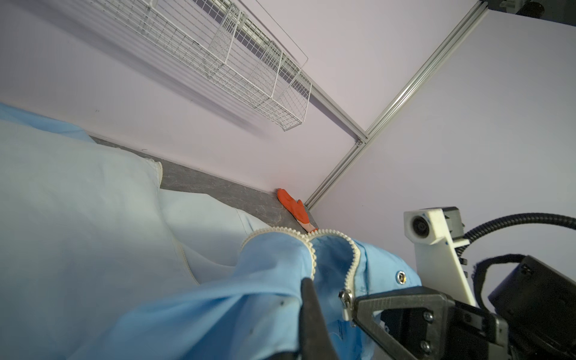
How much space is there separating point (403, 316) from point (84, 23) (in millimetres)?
653

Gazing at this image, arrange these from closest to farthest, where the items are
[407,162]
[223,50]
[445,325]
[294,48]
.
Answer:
1. [445,325]
2. [223,50]
3. [294,48]
4. [407,162]

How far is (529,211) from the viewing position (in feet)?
1.73

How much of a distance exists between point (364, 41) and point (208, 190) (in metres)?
0.62

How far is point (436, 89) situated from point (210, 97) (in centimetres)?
78.4

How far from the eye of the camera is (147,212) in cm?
30.6

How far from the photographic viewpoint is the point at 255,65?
20.88 inches

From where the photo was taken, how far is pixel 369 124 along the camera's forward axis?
0.83 metres

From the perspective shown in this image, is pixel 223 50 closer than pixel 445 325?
No

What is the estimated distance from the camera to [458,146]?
2.167 feet

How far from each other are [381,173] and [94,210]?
819 mm

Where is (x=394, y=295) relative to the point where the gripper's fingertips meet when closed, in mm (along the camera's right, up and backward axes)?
(89, -43, -79)

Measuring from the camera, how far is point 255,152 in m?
0.70

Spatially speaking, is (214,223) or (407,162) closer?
(214,223)

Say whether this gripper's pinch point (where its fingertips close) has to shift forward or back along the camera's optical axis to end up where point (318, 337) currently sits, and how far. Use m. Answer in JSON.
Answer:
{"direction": "back", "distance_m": 0.032}

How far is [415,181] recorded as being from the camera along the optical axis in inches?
28.20

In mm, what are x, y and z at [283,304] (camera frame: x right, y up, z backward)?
(-3, -43, -73)

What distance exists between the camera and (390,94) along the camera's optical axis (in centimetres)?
78.0

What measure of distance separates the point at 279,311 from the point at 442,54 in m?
0.98

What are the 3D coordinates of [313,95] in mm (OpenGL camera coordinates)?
(69, 238, -630)

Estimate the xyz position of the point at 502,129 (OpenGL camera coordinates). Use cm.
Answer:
(62.7, 13.4, -59.9)

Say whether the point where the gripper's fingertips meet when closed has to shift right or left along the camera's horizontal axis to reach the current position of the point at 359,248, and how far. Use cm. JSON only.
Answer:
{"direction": "right", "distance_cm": 6.1}

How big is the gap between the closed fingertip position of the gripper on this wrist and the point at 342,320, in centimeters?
12.1

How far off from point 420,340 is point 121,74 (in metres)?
0.65

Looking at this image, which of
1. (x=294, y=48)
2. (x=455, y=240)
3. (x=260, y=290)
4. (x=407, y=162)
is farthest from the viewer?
(x=407, y=162)

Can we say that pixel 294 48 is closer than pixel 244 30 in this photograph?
No

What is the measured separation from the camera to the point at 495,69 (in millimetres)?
645
